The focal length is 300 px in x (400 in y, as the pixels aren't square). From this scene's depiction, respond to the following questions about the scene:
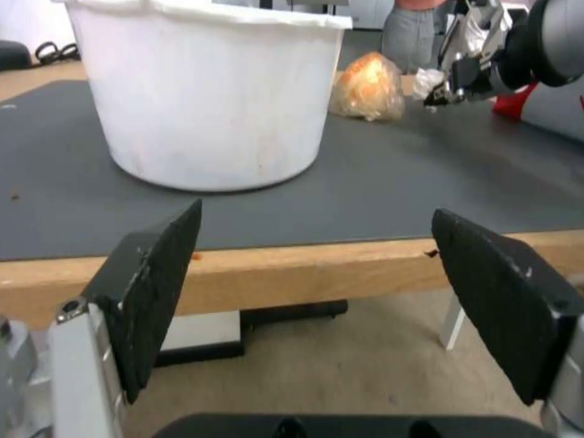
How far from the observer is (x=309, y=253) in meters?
0.18

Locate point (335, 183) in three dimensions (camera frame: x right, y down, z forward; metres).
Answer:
(0.036, -0.022, 0.248)

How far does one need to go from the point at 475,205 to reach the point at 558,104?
0.963 ft

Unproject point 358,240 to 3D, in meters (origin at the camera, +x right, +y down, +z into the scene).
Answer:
(0.042, 0.010, 0.190)

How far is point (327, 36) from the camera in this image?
0.661 feet

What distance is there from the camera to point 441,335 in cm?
122.8

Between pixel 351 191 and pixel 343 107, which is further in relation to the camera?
pixel 343 107

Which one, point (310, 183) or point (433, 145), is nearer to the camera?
point (310, 183)

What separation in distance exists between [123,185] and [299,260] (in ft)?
0.46

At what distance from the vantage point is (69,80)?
0.45m

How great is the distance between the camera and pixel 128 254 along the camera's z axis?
9.0 centimetres

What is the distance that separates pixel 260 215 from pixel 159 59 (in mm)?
91

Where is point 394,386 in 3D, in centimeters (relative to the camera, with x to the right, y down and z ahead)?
(35.9, 43.9, 105.2)

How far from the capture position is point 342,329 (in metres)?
1.22

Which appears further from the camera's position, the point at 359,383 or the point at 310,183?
the point at 359,383

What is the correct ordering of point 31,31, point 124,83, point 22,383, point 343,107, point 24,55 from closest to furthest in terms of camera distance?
point 22,383, point 124,83, point 343,107, point 24,55, point 31,31

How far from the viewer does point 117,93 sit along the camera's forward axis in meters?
0.19

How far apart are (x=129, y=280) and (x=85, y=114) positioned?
330 mm

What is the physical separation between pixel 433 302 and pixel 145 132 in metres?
1.44

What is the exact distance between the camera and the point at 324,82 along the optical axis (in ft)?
0.74

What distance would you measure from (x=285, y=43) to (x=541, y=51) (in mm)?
254

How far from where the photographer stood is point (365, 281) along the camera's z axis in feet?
0.60

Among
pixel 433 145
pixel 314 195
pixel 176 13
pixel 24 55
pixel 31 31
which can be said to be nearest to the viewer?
pixel 176 13
